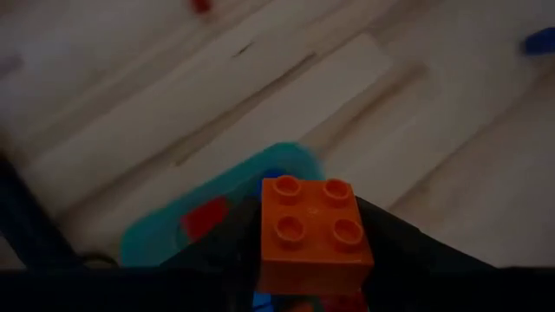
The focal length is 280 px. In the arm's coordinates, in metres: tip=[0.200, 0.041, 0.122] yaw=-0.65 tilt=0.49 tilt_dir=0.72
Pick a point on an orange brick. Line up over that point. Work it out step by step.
Orange brick: pixel (314, 229)
Where the gripper would land: (305, 207)
Error right in the image ≈ -0.004 m
Error up in the image ≈ -0.005 m
Image right, in the arm's axes = (cos(yaw), sin(yaw)) = (cos(-0.65), sin(-0.65)) = (0.796, -0.605)
Image up, in the arm's axes = (-sin(yaw), cos(yaw)) = (0.605, 0.796)
Move = error right × image right + error up × image up = -0.004 × (0.796, -0.605) + (-0.005) × (0.605, 0.796) = (-0.006, -0.002) m
New position = tip + move = (0.200, 0.041) + (-0.006, -0.002) = (0.194, 0.039) m
Distance to move = √((-0.006)² + (-0.002)²) = 0.006 m
Lined up before the move (within 0.02 m)? 0.006 < 0.02, so yes
